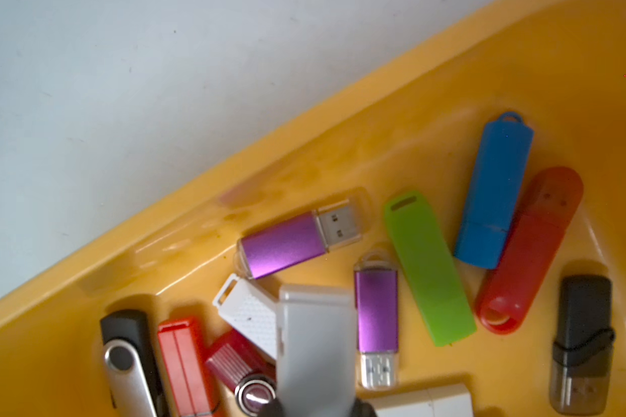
To fit around the usb flash drive at (298, 239), the fingers should spread 1.6 cm.
The red swivel drive at (553, 195) measures 1.7 cm across.
The usb flash drive at (298, 239) and the red swivel drive at (553, 195) sit about 9.3 cm from each other.
Measured along its longest side, the usb flash drive at (298, 239) is about 5.0 cm.
From the viewpoint of this photo, the usb flash drive at (298, 239) is 12.9 cm away.
